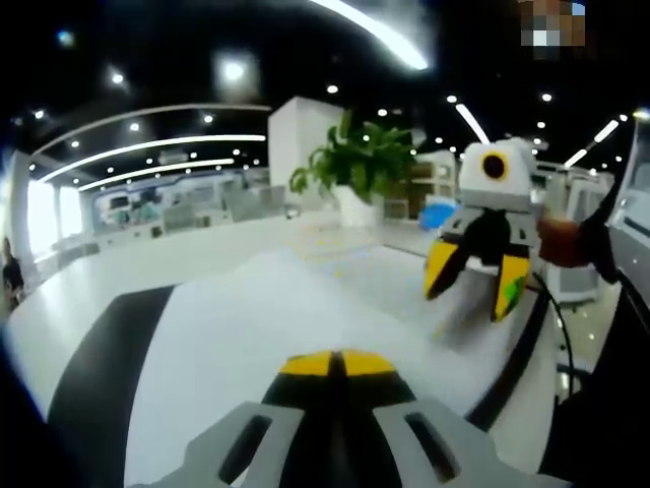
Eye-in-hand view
Comparing the spot at pixel (x=185, y=93) with the spot at pixel (x=219, y=105), the object at greater depth is the spot at pixel (x=219, y=105).
Comparing the spot at pixel (x=229, y=296) with the spot at pixel (x=463, y=110), the object at greater depth is the spot at pixel (x=463, y=110).
Comparing the spot at pixel (x=411, y=71) with the spot at pixel (x=406, y=153), the object at greater depth is the spot at pixel (x=411, y=71).
The camera's distance to the spot at pixel (x=402, y=219) comes out to 0.7 meters.
The spot at pixel (x=229, y=296) and the spot at pixel (x=406, y=153) sit about 0.6 meters from each other.
